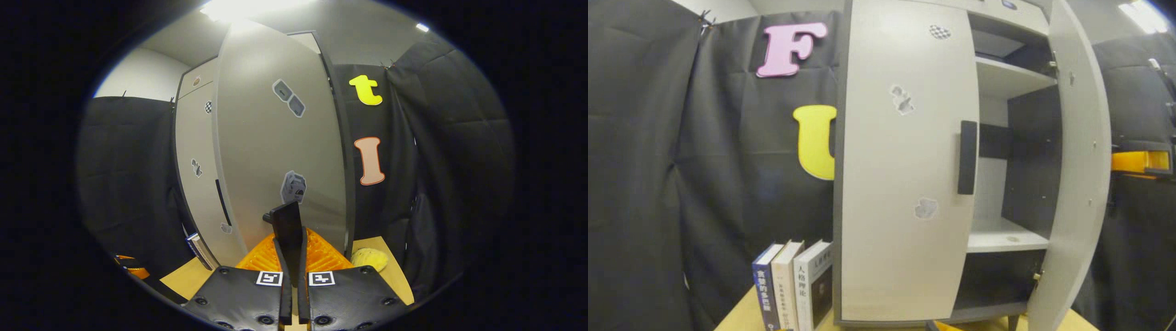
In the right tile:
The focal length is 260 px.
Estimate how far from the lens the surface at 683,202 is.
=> Roughly 66.2 cm.
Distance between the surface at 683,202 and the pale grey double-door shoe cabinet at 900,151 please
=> Looks like 75.4 cm.
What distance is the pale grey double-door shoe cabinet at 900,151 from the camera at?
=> It's about 39.1 cm away.
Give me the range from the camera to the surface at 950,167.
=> 39.5 cm from the camera.
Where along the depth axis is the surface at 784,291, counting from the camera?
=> Maybe 40.6 cm.
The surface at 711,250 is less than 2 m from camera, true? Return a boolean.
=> True
